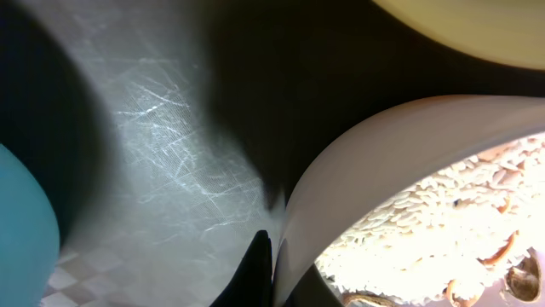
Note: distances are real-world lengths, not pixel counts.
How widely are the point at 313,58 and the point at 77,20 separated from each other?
0.214ft

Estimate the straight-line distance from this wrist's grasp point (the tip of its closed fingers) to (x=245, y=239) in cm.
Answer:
2.0

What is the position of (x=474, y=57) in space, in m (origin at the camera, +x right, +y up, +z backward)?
(0.061, 0.028, -0.082)

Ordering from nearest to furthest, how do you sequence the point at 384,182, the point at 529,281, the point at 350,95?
the point at 384,182 < the point at 350,95 < the point at 529,281

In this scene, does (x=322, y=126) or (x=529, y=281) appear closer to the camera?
(x=322, y=126)

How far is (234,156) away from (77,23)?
58mm

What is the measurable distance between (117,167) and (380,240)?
0.098m

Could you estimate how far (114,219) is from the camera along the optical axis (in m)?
0.106

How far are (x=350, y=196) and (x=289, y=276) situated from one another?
0.078 ft

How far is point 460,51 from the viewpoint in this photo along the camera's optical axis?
8.1 cm

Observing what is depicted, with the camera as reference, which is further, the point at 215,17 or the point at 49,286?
the point at 49,286

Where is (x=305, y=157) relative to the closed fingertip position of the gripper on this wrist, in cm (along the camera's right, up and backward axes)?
(1.2, 3.3, -0.1)

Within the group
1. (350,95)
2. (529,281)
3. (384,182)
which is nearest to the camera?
(384,182)

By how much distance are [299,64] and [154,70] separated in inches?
1.66

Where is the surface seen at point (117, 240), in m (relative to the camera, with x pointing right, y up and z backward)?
(-0.062, -0.036, -0.112)

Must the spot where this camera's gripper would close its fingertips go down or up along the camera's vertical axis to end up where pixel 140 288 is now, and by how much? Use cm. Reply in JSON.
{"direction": "down", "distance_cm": 2.8}

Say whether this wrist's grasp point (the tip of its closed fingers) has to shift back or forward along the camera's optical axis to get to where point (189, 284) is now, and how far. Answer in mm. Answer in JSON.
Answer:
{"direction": "forward", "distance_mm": 31}

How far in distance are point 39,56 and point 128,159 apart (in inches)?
1.47

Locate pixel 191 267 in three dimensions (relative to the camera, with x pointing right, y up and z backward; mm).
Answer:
(-34, -50, -120)

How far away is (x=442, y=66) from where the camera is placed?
0.271 ft

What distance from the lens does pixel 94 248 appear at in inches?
4.46

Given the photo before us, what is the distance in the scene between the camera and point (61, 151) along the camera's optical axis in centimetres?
9.2

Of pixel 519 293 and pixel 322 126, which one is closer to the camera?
pixel 322 126

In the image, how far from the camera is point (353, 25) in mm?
76

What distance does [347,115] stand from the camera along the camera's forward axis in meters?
0.089

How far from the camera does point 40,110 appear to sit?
0.085 meters

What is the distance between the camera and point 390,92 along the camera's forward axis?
8.6 centimetres
